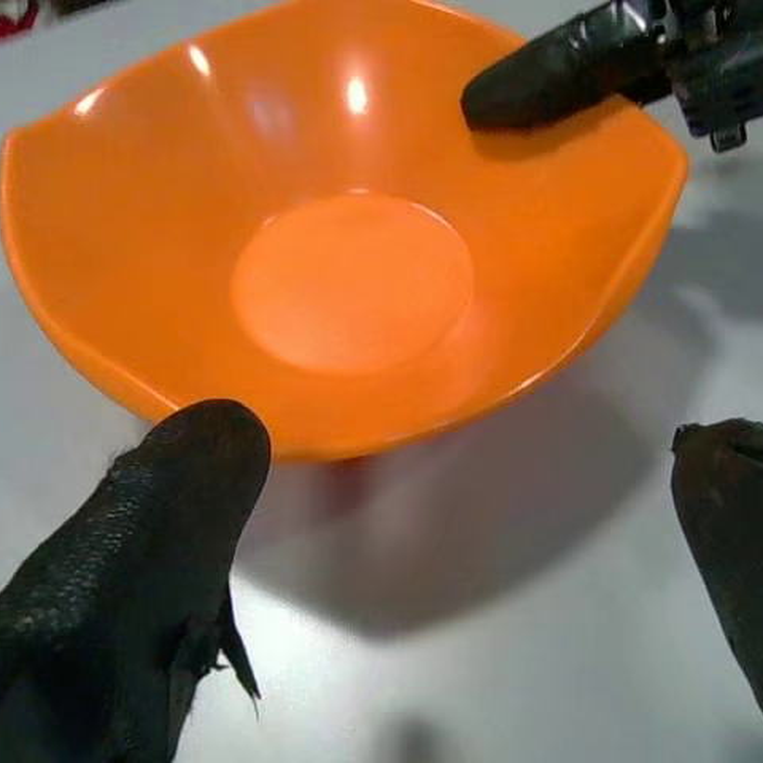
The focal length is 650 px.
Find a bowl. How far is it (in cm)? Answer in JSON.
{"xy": [345, 239], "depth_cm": 25.3}
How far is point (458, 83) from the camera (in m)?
0.237
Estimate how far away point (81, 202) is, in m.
0.203
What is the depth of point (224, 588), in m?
0.085
